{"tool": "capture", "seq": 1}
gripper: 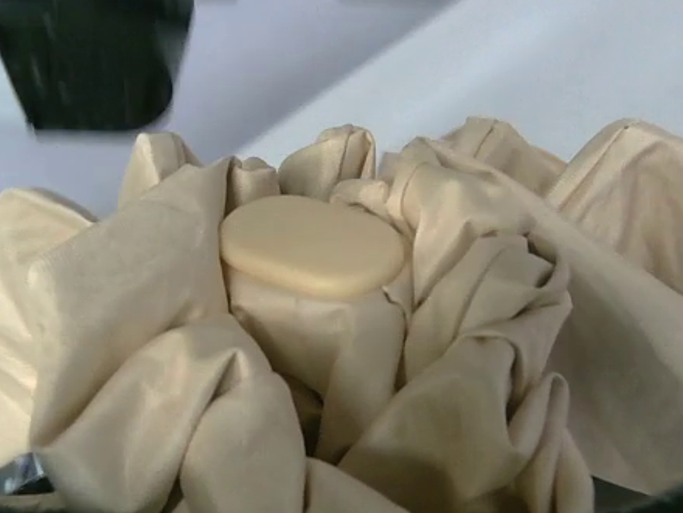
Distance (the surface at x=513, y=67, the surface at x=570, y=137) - 14.0 cm
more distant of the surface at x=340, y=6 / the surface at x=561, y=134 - The surface at x=340, y=6
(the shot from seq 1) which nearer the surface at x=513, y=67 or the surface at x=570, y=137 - The surface at x=570, y=137
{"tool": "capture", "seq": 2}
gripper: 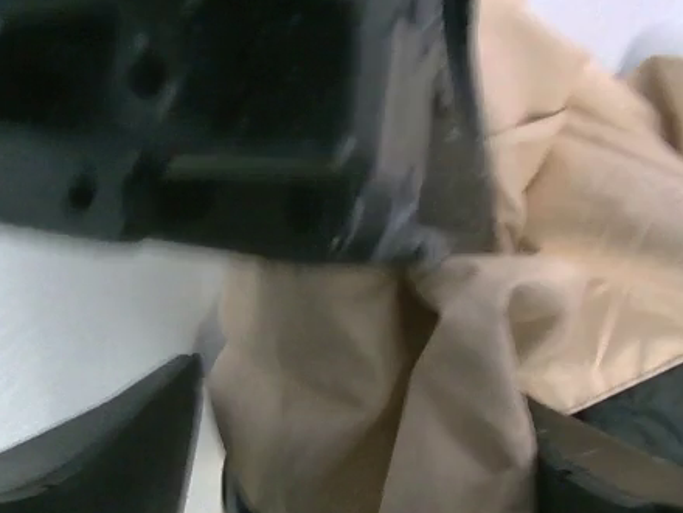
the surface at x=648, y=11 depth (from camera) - 21.2 cm
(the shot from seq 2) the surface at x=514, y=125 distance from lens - 14.9 cm
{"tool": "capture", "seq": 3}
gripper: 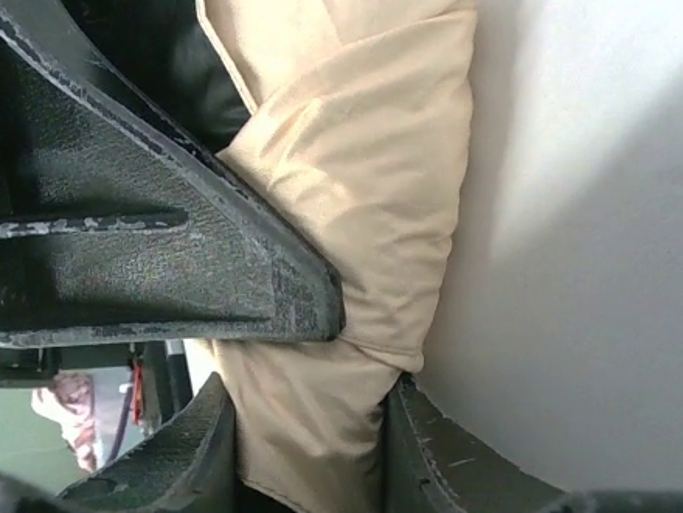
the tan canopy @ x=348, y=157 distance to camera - 11.5 cm
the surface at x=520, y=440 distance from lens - 12.3 cm
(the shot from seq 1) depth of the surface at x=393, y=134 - 71.5 cm
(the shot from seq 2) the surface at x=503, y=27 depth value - 14.9 cm
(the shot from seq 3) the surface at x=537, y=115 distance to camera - 12.3 cm
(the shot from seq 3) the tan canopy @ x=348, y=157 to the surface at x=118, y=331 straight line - 5.8 cm
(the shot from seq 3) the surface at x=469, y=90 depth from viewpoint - 13.0 cm
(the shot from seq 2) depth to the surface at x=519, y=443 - 9.0 cm
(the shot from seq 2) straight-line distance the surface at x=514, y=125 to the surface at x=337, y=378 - 7.8 cm
